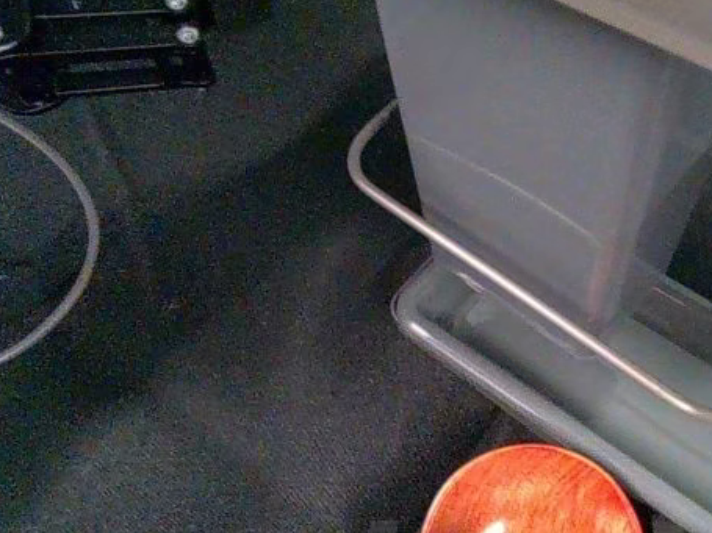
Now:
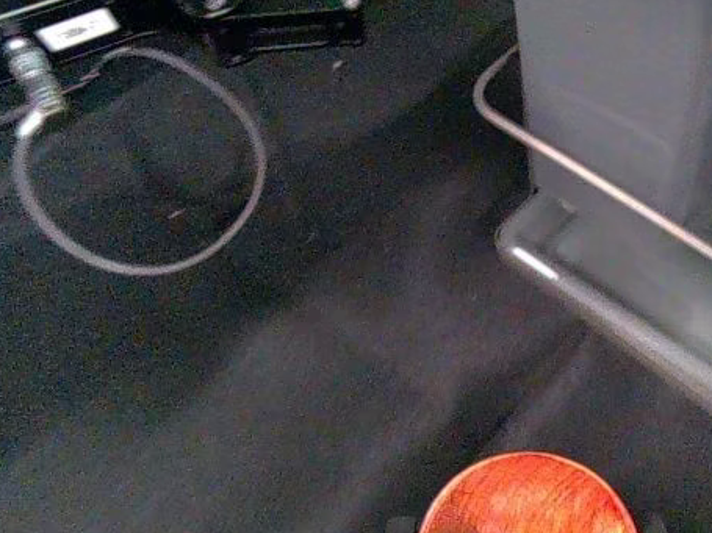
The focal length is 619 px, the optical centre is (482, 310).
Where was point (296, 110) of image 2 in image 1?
[148, 147]
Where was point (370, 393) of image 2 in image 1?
[245, 509]
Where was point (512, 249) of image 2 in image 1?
[412, 325]
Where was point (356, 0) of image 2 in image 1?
[193, 34]
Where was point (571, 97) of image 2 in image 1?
[470, 175]
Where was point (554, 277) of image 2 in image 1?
[465, 363]
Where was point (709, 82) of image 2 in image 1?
[645, 177]
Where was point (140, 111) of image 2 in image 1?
out of view
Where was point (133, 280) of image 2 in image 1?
out of view
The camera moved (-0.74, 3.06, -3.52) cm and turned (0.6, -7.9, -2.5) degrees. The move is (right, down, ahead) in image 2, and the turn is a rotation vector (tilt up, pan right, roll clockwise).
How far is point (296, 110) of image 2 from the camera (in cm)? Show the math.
In image 1: (148, 147)
Lens distortion: small
Without the rotation = (148, 147) rotated by (-0.6, 7.9, 2.5) degrees = (259, 152)
Parallax in y = 152 - 110 = 42 px
Pixels from centre = 152 - 310 = -158 px
Depth = (focal length * move down - pixels from centre * move ahead) / parallax = (619 * 3.06 - (-158) * (-3.52)) / 42 = (1894.14 - 556.16) / 42 = 1337.98 / 42 = 31.9 cm
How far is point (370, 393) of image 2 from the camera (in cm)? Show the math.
In image 1: (245, 509)
Lens distortion: small
Without the rotation = (245, 509) rotated by (-0.6, 7.9, 2.5) degrees = (330, 499)
Parallax in y = 499 - 393 = 106 px
Pixels from centre = 499 - 310 = 189 px
Depth = (focal length * move down - pixels from centre * move ahead) / parallax = (619 * 3.06 - 189 * (-3.52)) / 106 = (1894.14 - (-665.28)) / 106 = 2559.42 / 106 = 24.1 cm
